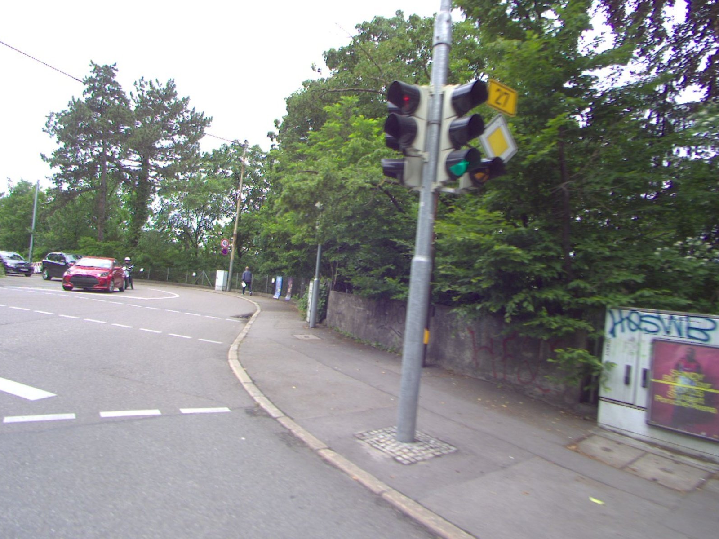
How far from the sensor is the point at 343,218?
11512 millimetres

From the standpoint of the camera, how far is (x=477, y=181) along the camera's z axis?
407 centimetres

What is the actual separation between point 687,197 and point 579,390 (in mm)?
2831

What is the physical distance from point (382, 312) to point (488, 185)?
223 inches

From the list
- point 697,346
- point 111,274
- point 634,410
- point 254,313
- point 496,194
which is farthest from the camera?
point 111,274

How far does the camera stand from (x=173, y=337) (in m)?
8.51

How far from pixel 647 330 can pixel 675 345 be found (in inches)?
11.4

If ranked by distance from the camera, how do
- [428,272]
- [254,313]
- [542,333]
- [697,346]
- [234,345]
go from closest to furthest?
[428,272] < [697,346] < [542,333] < [234,345] < [254,313]

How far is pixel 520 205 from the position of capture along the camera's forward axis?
22.4 feet

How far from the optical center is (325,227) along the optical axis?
393 inches

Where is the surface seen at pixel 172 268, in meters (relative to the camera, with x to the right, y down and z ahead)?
(-16.82, -0.06, 39.13)

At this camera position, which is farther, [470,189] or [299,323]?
[299,323]

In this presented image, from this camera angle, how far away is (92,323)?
887cm

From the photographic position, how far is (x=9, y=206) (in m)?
52.1

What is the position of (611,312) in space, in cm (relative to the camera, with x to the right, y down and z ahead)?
(292, 48, 527)

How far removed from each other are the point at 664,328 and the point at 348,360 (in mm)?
4549

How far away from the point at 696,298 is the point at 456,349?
3.35m

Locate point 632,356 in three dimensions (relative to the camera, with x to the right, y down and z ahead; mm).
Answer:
(3028, 937, 5040)

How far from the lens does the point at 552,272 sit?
574cm

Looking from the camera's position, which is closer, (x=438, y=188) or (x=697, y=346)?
(x=438, y=188)

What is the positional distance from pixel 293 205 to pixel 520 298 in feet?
13.0

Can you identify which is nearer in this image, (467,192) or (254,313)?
(467,192)

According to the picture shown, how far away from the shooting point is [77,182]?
41220 mm
